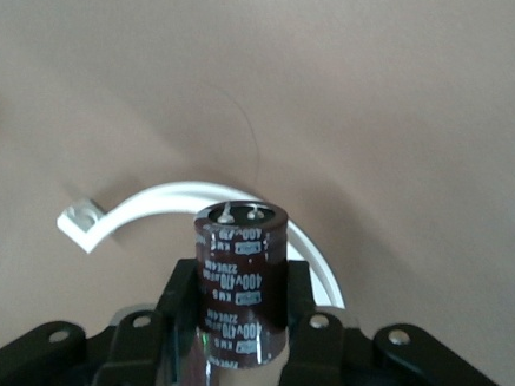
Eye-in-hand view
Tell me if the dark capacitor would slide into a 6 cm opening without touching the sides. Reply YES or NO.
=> YES
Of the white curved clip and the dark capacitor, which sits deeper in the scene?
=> white curved clip
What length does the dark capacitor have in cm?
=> 5.3
